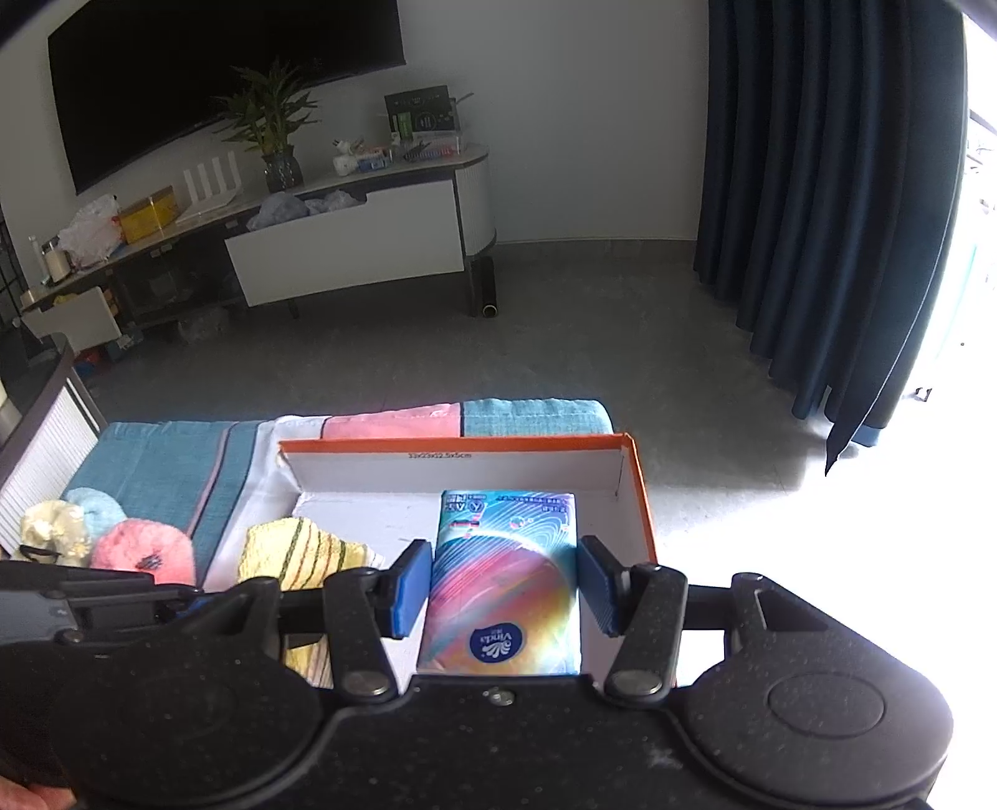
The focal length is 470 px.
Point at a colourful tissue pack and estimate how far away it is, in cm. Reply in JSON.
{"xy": [503, 579], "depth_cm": 11.5}
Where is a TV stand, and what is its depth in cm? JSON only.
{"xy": [348, 242], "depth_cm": 99.8}
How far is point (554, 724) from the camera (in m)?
0.049
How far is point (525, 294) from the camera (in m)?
1.344
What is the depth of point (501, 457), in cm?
27.9
